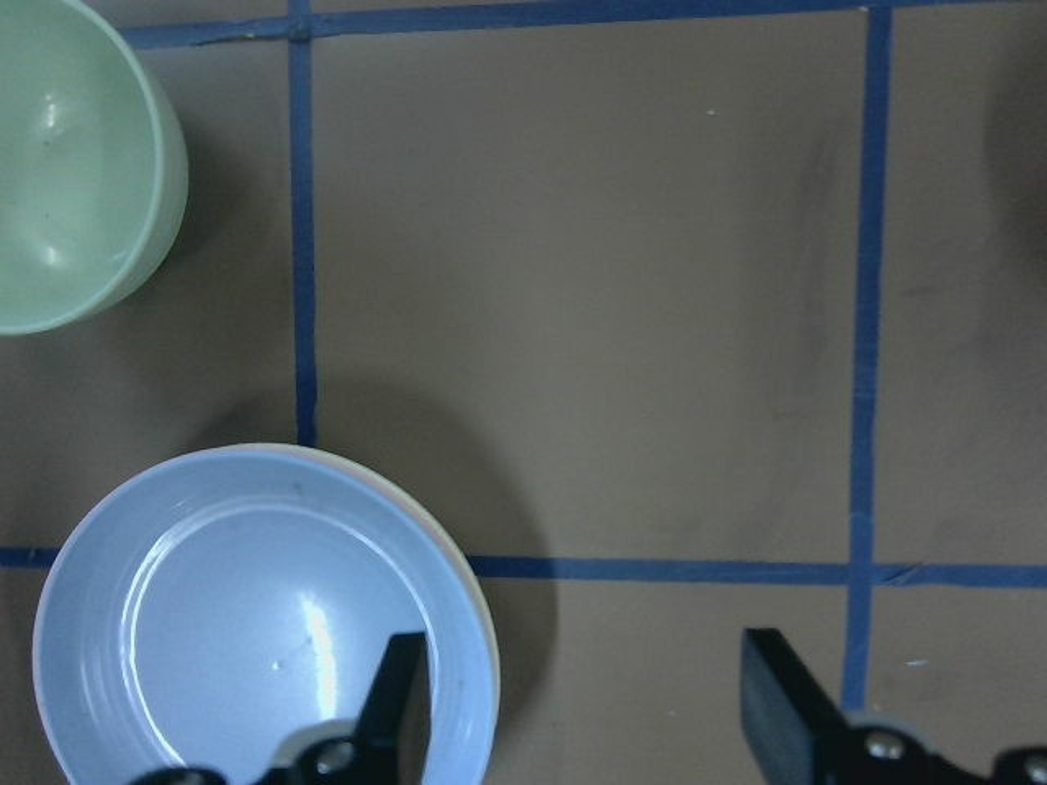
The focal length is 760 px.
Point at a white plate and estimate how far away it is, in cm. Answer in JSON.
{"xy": [223, 604], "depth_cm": 35.1}
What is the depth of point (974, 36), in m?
0.302
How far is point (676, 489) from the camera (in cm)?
32.9
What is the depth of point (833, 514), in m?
0.322
